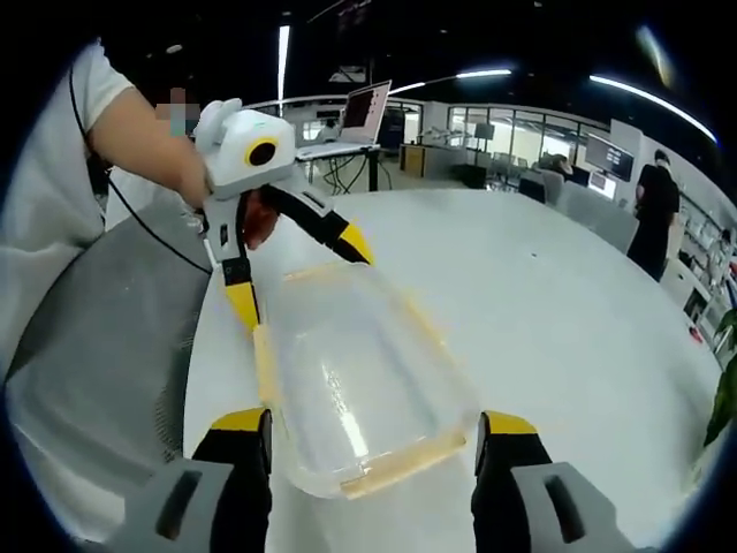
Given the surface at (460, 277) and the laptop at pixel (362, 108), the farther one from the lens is the laptop at pixel (362, 108).
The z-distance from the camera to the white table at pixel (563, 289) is thirty-two centimetres.
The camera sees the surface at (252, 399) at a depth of nineteen centimetres.
